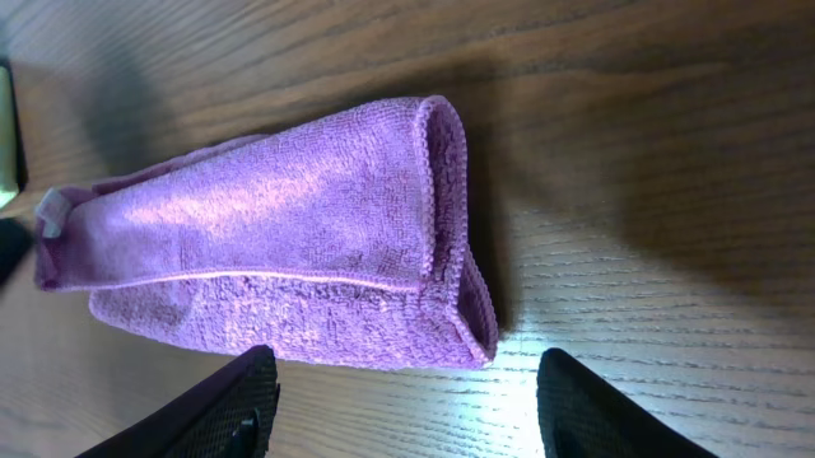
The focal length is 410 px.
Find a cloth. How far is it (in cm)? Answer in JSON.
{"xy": [278, 242], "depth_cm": 18.0}
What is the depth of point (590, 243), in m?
0.132
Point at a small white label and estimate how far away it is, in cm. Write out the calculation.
Location: (55, 205)
Opposite edges: (42, 236), (60, 194)
Size in pixels = sqrt((60 - 42)^2 + (236 - 194)^2) = 46 px
Actual size ≈ 3.0 cm
Depth = focal length * actual size / size in pixels = 410 * 3.0 / 46 = 26.7 cm
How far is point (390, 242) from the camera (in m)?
0.147
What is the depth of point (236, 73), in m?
0.220
